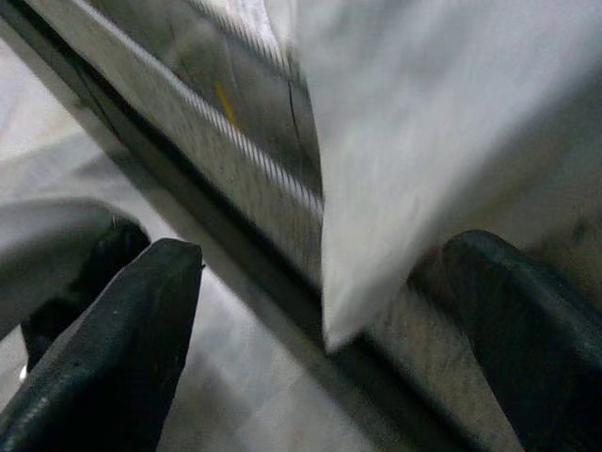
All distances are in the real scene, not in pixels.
1. What is the direct line distance between the spot at column 121, row 149 and the spot at column 555, row 289?
About 34.3 in.
2. Is the spot at column 555, row 289 or is the spot at column 155, row 219 the farther one from the camera?
The spot at column 155, row 219.
3. i need the depth for the spot at column 231, row 268
About 25.6 in.
4. Checking: how far is the spot at column 121, row 149 from my camera right now?
About 31.8 in.
5. Range to the spot at column 22, row 82?
About 36.1 in.
6. What's the depth of the spot at column 140, row 267 in this frame?
About 3.0 in.
7. Report the depth value at the spot at column 188, row 247.
About 3.5 in.
